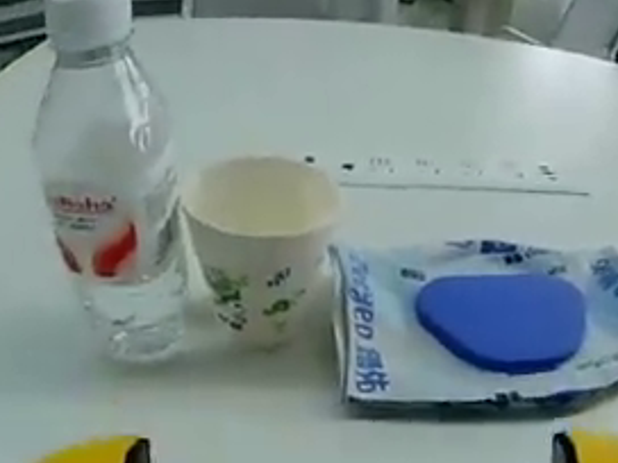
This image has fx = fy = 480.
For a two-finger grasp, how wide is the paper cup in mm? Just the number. 61
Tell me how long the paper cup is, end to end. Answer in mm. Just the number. 88
